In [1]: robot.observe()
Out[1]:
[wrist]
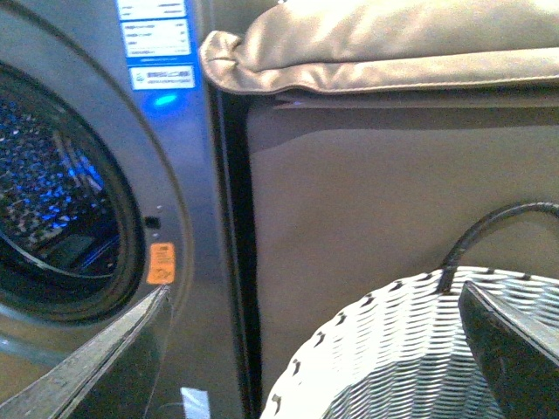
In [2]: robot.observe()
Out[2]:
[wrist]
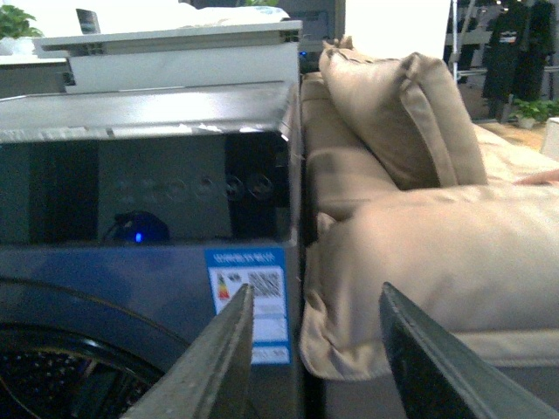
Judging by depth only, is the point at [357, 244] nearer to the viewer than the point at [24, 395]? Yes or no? Yes.
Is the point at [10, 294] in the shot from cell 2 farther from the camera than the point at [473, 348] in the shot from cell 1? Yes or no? Yes.
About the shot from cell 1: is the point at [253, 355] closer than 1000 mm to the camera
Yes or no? Yes.
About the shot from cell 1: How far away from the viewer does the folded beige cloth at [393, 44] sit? 289 mm.
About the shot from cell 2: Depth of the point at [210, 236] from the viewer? 299 mm.
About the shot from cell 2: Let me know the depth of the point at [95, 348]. 331 mm.
